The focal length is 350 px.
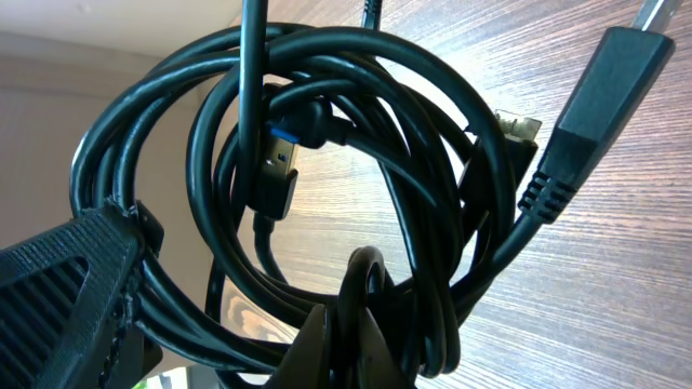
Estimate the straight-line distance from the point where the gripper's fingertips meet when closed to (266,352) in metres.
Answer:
0.032

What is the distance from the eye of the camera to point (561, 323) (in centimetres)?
25.0

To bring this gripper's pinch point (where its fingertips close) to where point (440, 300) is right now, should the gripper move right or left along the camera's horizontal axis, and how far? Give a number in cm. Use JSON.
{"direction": "right", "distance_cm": 3.1}

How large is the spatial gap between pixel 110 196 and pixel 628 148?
0.273m

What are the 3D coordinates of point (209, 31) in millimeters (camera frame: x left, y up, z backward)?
(283, 345, -741)

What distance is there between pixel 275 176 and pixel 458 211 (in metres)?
0.059

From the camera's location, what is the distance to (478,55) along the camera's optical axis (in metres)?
0.288

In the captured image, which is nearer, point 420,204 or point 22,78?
point 420,204

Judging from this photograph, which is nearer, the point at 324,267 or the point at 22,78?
the point at 324,267

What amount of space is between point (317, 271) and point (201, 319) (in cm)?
40.4

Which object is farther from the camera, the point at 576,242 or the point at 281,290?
the point at 576,242

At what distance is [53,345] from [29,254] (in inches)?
0.98

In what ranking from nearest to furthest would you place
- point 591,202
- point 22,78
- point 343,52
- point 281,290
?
1. point 343,52
2. point 281,290
3. point 591,202
4. point 22,78

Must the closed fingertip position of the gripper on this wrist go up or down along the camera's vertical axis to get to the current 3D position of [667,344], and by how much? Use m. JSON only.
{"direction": "down", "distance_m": 0.054}

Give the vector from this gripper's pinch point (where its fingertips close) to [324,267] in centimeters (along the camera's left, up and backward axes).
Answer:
(2.4, -6.8, -39.5)

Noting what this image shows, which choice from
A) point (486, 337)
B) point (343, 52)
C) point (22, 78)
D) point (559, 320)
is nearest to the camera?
point (343, 52)

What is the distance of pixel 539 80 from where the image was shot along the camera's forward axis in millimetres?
253

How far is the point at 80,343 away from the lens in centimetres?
9.3

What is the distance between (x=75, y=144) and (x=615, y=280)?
3.097ft

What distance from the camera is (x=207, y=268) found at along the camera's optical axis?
0.916 metres

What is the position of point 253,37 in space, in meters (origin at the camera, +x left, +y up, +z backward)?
(0.023, 0.041, -0.091)

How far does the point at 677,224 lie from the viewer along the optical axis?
0.199 m

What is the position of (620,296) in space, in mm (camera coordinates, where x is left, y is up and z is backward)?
(-178, -66, -222)

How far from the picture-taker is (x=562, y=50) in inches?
9.41

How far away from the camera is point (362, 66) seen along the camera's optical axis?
3.87 inches

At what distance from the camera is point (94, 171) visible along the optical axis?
0.364 ft

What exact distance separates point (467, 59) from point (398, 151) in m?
0.234
